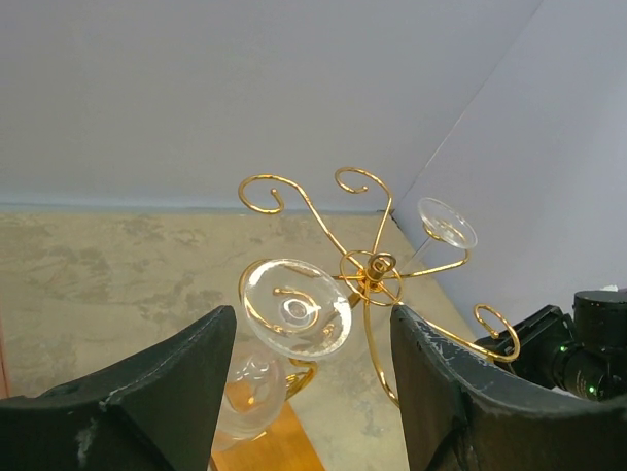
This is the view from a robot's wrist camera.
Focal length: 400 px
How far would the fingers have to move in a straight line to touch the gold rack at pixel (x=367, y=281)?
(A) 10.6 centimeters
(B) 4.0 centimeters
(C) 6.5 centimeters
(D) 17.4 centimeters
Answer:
(D)
